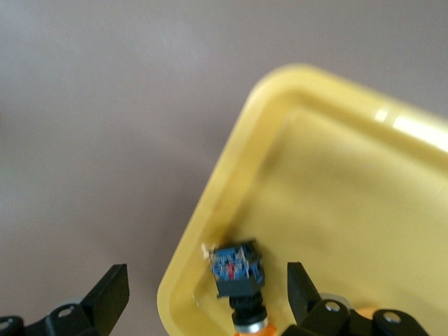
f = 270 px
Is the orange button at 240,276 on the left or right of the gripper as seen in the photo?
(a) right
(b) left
(a)
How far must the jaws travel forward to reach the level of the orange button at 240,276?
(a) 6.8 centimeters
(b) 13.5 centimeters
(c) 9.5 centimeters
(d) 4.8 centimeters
(d)
